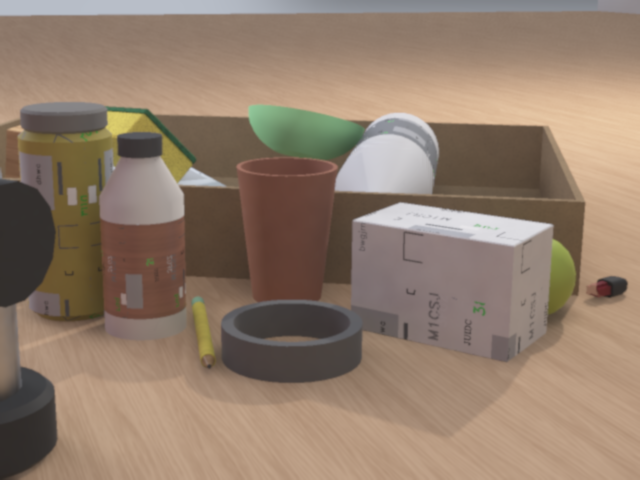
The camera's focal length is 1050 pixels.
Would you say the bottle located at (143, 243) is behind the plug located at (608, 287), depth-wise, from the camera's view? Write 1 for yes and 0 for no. 0
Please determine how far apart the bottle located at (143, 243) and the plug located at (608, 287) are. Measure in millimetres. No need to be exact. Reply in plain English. Close to 359 millimetres.
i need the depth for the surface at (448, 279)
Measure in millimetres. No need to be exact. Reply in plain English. Estimated at 689 millimetres.
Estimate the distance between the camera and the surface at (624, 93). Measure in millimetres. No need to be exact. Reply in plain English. It's about 2140 millimetres away.
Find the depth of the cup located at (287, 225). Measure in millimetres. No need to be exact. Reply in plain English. About 761 millimetres.
